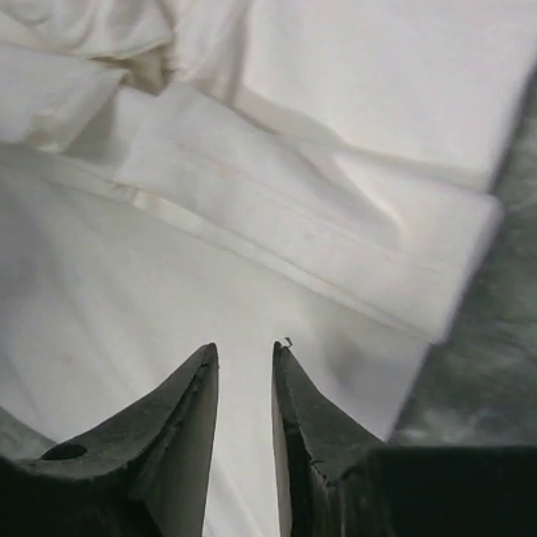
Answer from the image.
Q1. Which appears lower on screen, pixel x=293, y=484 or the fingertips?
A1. Pixel x=293, y=484 is lower in the 2D image.

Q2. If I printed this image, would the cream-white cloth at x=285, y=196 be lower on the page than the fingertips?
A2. No.

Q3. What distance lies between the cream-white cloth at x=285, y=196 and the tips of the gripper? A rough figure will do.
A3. Around 0.05 metres to the cream-white cloth at x=285, y=196.

